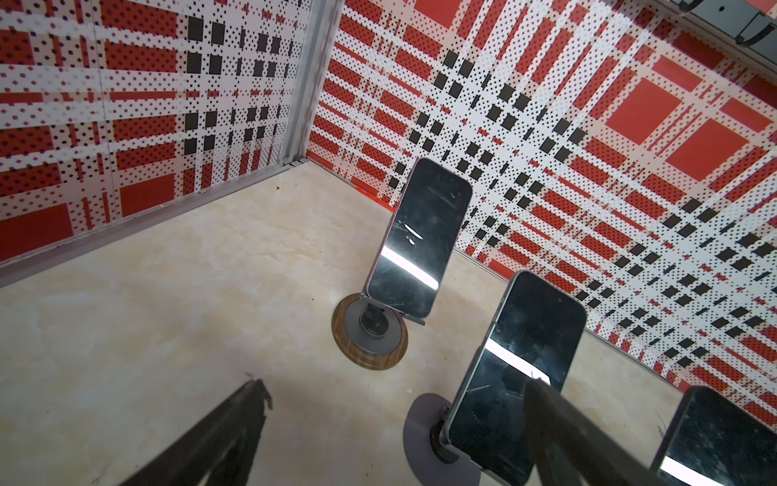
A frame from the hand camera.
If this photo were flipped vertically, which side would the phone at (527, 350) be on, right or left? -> Right.
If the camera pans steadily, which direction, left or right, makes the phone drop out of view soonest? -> Left.
